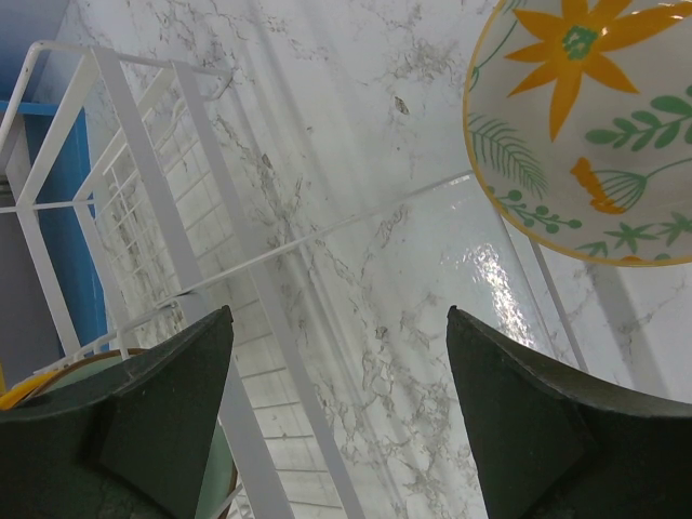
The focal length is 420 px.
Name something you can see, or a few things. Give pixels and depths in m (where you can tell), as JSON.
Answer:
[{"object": "rack", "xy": [142, 142], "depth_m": 0.261}, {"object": "cream floral bowl", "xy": [584, 142], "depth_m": 0.188}, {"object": "clear glossy mat", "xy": [487, 271]}]

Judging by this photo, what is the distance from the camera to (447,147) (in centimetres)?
24.2

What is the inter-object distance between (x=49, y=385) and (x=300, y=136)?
0.217 metres

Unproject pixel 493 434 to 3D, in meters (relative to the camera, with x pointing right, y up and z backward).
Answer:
(0.037, -0.043, -0.103)

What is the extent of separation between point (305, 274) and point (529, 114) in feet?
0.659

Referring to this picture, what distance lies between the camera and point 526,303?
23.1cm

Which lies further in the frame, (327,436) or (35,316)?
(35,316)

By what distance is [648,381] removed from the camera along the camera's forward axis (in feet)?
0.659

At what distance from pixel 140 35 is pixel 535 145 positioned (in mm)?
411

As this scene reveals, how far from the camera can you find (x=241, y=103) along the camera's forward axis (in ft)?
1.130

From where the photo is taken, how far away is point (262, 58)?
1.051ft

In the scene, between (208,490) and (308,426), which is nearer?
(208,490)

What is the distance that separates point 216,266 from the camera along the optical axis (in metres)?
0.413

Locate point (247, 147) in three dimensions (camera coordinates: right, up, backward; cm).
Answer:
(-8.1, 9.4, -35.1)

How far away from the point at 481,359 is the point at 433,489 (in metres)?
0.232

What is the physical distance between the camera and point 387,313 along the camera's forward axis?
29.2cm

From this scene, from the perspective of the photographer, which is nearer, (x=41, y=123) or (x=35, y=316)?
(x=41, y=123)

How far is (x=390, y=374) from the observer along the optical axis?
0.301 meters
